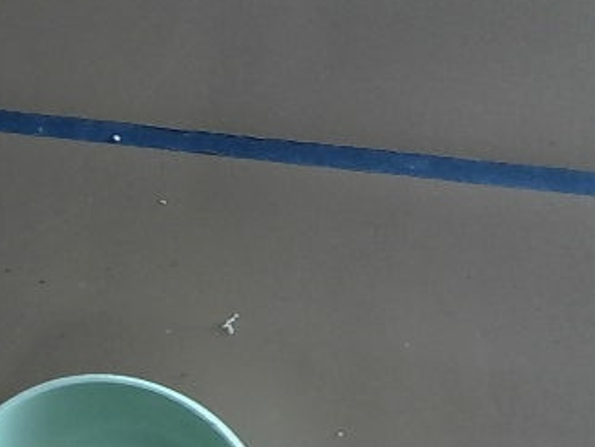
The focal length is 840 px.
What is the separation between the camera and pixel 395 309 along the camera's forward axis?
1.137ft

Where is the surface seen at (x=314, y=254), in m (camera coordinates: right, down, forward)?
(0.007, 0.013, 0.352)

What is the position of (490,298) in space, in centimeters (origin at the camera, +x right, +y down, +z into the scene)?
(7.8, 3.1, 34.2)

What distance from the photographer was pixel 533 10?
1.141 feet

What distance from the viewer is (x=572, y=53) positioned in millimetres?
345

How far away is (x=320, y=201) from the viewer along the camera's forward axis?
1.157 ft

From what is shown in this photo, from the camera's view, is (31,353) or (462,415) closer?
(462,415)

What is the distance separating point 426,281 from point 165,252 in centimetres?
11.1

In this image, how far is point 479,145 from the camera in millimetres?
347

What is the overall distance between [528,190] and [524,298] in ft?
0.144

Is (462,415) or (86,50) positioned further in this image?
(86,50)

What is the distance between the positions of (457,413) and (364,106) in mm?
132

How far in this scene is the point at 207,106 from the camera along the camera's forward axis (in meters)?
0.361

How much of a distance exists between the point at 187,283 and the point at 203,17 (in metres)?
0.114

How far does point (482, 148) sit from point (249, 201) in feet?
0.324

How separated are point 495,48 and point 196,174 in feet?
0.441

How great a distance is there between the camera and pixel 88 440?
1.112ft

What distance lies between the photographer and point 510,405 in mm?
339

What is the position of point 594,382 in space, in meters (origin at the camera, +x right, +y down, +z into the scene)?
(0.119, 0.064, 0.336)

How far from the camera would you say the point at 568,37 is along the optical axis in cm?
34.6
